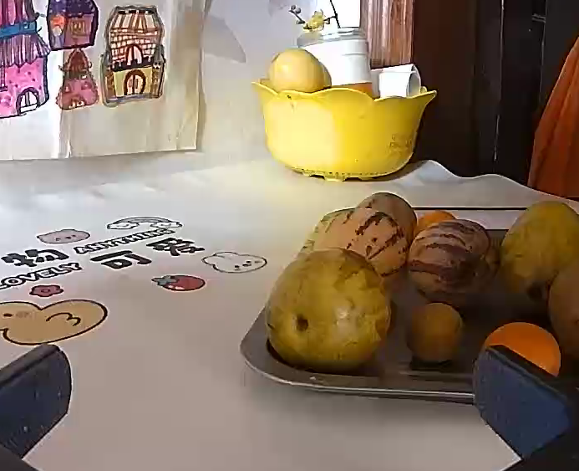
Which lies at a shorter distance from the camera: the surface at <90, 221> or the yellow fruit seen at <299, 72>?
the surface at <90, 221>
how far the yellow-green fruit seen at <328, 310> from the yellow bowl seen at <341, 135>
about 0.423 meters
How much distance separates the camera from the surface at <150, 24>?
about 0.608 meters
does the yellow-green fruit seen at <328, 310> sit further than 0.1 meters away from the lens
yes
Give me the depth of the surface at <351, 125>.
about 0.631 meters
Determine whether the yellow bowl seen at <341, 135> is located at a distance greater than 0.96 meters from the camera.
no
Tell me how far into the scene the metal tray seen at <332, 381> sits, measured from the camera.
about 0.231 meters
Of the surface at <263, 376> and the surface at <334, 48>, which lies nearer to the camera?
the surface at <263, 376>
